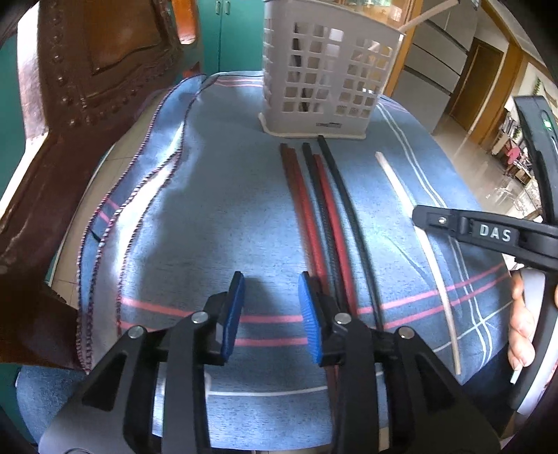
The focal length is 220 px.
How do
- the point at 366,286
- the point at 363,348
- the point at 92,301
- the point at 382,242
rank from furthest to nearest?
the point at 382,242
the point at 366,286
the point at 92,301
the point at 363,348

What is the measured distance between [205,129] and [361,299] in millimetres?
214

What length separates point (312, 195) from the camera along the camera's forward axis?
0.582 ft

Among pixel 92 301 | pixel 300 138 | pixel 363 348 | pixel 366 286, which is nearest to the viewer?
pixel 363 348

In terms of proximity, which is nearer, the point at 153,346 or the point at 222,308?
the point at 153,346

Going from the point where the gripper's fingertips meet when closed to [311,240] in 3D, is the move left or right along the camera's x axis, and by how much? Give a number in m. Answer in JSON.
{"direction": "right", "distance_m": 0.031}

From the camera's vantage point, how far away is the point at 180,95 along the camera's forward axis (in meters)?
0.248

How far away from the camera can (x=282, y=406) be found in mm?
88

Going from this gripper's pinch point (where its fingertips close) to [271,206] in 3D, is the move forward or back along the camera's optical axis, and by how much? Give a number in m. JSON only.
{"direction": "forward", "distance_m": 0.035}

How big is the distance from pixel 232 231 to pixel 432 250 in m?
0.173

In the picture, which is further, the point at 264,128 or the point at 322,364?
the point at 264,128

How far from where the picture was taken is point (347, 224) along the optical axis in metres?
0.164

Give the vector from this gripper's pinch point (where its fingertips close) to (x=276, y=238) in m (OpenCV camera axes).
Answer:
(0.005, -0.026, 0.019)

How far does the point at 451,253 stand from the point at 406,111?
313mm

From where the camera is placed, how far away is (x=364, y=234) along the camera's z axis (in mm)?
160

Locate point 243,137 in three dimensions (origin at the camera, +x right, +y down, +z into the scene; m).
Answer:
(-0.028, -0.092, 0.211)

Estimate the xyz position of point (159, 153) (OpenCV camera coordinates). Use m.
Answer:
(-0.112, -0.073, 0.189)

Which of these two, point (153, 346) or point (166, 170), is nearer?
point (153, 346)

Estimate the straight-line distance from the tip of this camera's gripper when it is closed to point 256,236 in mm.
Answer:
34

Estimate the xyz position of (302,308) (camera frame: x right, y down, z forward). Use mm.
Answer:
(18, 45, 109)

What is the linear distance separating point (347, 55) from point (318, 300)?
21.6 cm

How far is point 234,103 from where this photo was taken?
0.247 metres

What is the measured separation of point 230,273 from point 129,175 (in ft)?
0.438

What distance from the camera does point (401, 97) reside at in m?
1.229

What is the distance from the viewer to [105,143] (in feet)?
0.321

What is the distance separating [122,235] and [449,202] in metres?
0.328

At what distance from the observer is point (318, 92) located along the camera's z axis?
0.187 m
